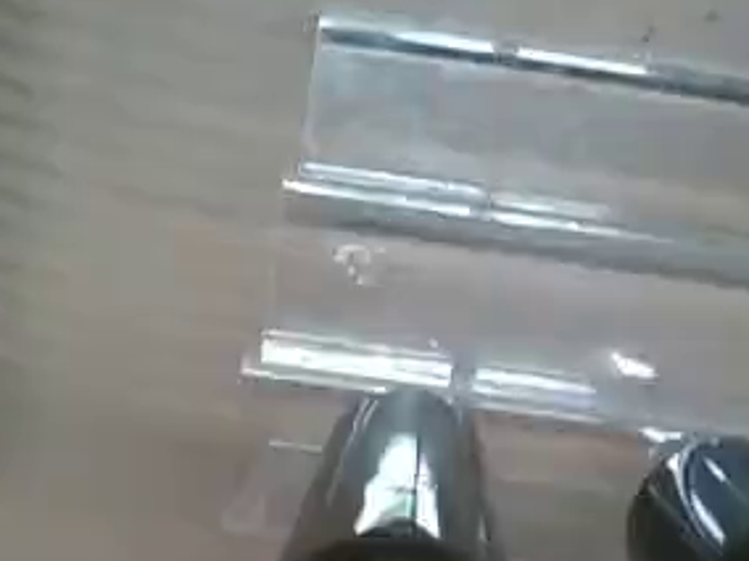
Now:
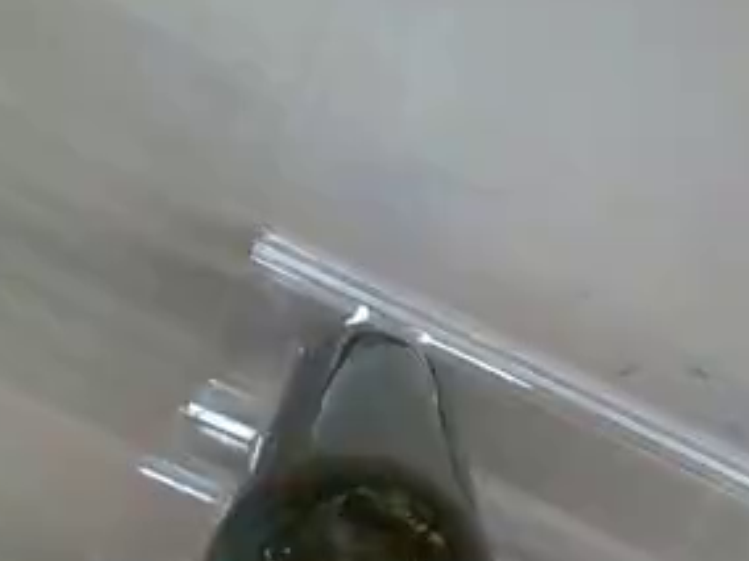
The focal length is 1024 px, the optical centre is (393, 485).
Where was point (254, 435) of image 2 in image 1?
[362, 189]
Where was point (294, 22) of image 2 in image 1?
out of view
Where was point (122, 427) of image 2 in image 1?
[256, 217]
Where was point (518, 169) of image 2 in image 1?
out of view
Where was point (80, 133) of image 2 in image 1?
out of view
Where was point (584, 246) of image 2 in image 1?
out of view
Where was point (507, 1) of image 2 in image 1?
out of view
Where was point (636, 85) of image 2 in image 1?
out of view
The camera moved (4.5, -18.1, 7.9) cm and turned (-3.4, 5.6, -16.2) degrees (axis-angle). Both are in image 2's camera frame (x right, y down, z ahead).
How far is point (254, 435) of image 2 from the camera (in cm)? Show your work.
In image 1: (362, 189)
Lens distortion: small
With the camera's turn undone = (362, 189) rotated by (3.4, -5.6, 16.2) degrees = (356, 110)
Shift in y = 110 - 435 = -325 px
Pixels from centre = 110 - 485 = -375 px
Depth = (focal length · move down - pixels from centre · move ahead) / shift = (1024 · (-18.1) - (-375) · 7.9) / (-325) = (-18534.4 - (-2962.5)) / (-325) = -15571.9 / (-325) = 47.9 cm
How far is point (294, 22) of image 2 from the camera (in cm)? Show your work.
In image 1: out of view, so can't triangulate
Depth ≈ 42.2 cm
